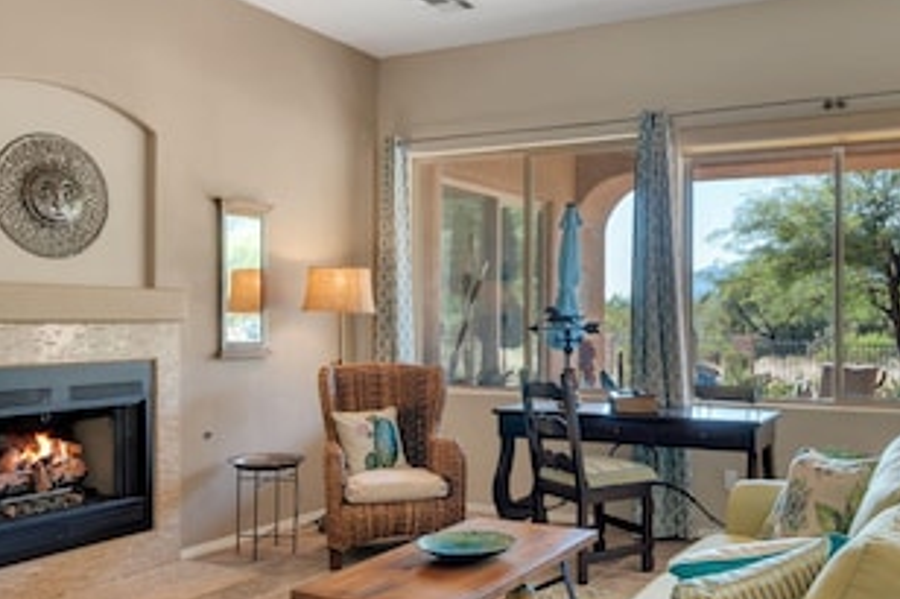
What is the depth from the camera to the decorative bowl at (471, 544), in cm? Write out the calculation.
Edge pixels: (416, 541), (514, 541)
Physical size across the view ≈ 34.4 cm
Apparent size = 514 - 416 = 98 px
Focal length ≈ 850 px
Depth = focal length · physical size / apparent size = 850 · 34.4 / 98 = 298.4 cm
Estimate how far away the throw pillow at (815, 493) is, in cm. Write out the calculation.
Edge pixels: (770, 532), (874, 460)
Physical size across the view ≈ 43.0 cm
Apparent size = √((874 - 770)² + (532 - 460)²) = 126 px
Depth = focal length · physical size / apparent size = 850 · 43.0 / 126 = 290.1 cm
